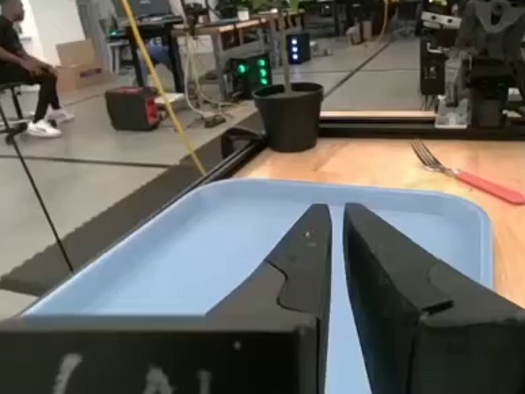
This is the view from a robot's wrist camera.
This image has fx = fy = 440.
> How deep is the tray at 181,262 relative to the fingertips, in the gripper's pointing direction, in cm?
29.0
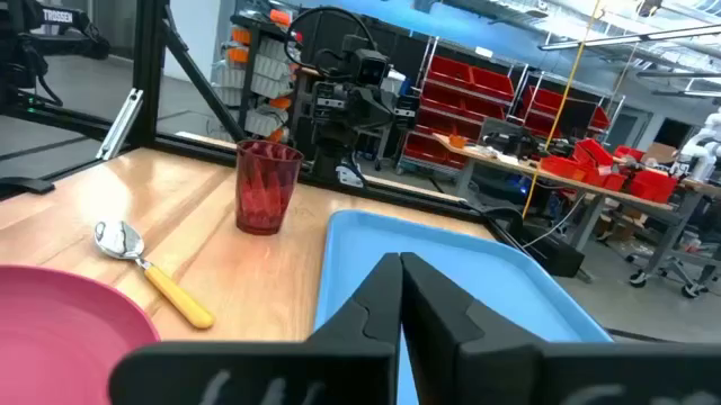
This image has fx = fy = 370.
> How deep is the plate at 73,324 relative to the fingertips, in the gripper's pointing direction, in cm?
12.8
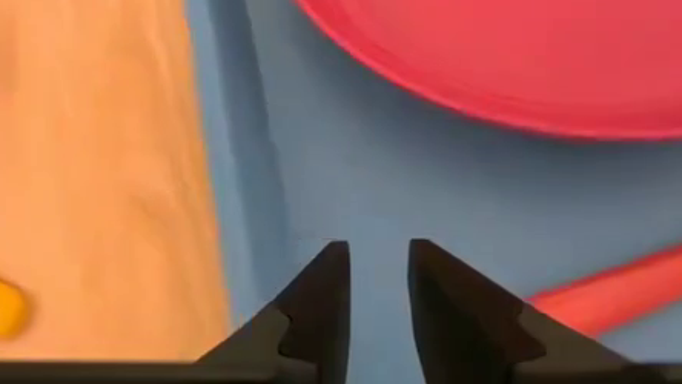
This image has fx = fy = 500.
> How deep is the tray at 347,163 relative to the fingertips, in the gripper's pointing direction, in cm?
8.3
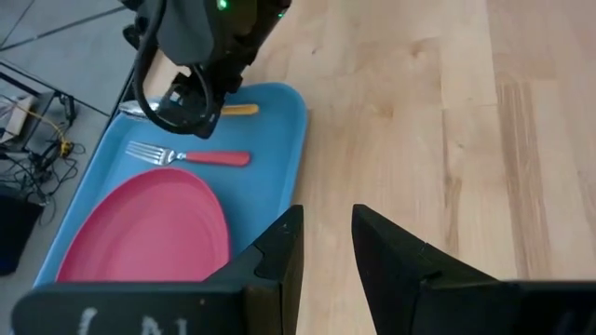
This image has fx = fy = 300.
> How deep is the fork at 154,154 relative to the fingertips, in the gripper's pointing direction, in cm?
32.4
